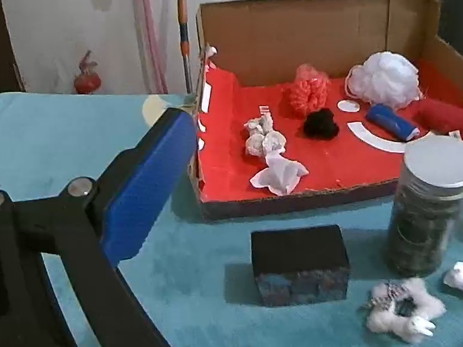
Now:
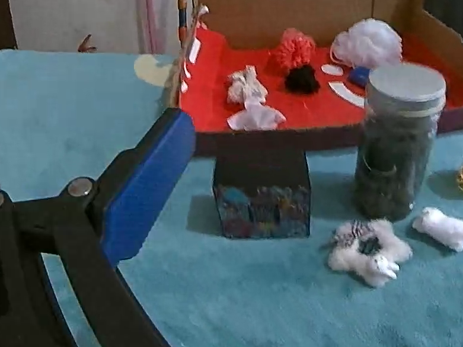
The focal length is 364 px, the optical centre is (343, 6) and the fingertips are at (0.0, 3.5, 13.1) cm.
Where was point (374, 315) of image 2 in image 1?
out of view
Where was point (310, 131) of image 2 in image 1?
[338, 193]
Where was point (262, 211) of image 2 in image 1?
[302, 288]
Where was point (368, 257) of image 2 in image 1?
[405, 319]
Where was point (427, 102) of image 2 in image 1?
[461, 187]
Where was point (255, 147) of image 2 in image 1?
[283, 209]
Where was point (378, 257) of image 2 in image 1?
[415, 319]
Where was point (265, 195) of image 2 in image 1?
[305, 277]
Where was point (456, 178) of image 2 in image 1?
out of view
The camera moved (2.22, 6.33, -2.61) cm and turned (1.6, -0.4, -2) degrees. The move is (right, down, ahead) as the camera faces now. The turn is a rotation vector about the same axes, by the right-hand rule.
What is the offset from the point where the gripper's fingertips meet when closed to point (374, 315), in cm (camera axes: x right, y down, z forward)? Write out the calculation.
Same point in image 1: out of view, so can't triangulate
Depth: about 17.7 cm
Right of the camera: about 2.1 cm
Down from the camera: about 20.6 cm
Offset = (right, down, depth) - fingertips = (2.1, 20.6, 17.7) - (0.0, 3.5, 13.1) = (2.1, 17.1, 4.6) cm
Between the fingers? no
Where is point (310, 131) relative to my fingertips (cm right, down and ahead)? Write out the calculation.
Same point in image 1: (338, 193)
Lens distortion: too large to triangulate
Depth: about 32.6 cm
Right of the camera: about -3.1 cm
Down from the camera: about 11.7 cm
Offset = (right, down, depth) - fingertips = (-3.1, 11.7, 32.6) - (0.0, 3.5, 13.1) = (-3.1, 8.2, 19.5) cm
Between the fingers? no
